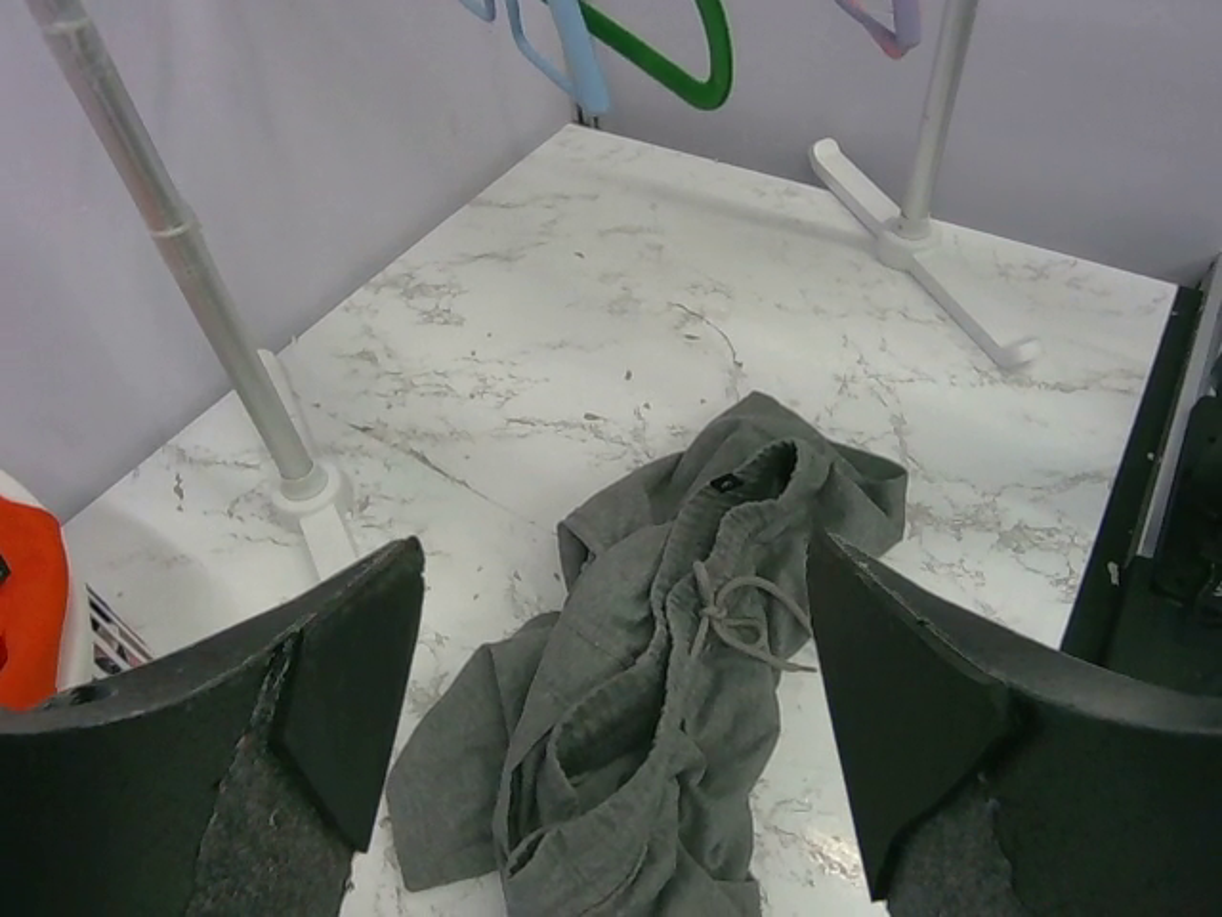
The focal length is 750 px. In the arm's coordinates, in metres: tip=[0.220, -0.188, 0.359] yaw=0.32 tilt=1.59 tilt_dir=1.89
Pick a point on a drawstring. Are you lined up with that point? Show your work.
Drawstring: at (715, 616)
Where the gripper would land, going straight down: (690, 883)
Gap right in the picture ≈ 0.024 m
Gap up in the picture ≈ 0.144 m
Picture right, in the arm's axes = (cos(yaw), sin(yaw)) = (cos(0.32), sin(0.32)) = (0.949, 0.315)
Picture up, in the arm's axes = (-sin(yaw), cos(yaw)) = (-0.315, 0.949)
Move = gap right × picture right + gap up × picture up = 0.024 × (0.949, 0.315) + 0.144 × (-0.315, 0.949) = (-0.023, 0.144) m
Goal = tip + move = (0.220, -0.188) + (-0.023, 0.144) = (0.197, -0.044) m
Length of the move = √((-0.023)² + 0.144²) = 0.146 m
Lined up (within 0.02 m)? 0.146 ≥ 0.02, so no
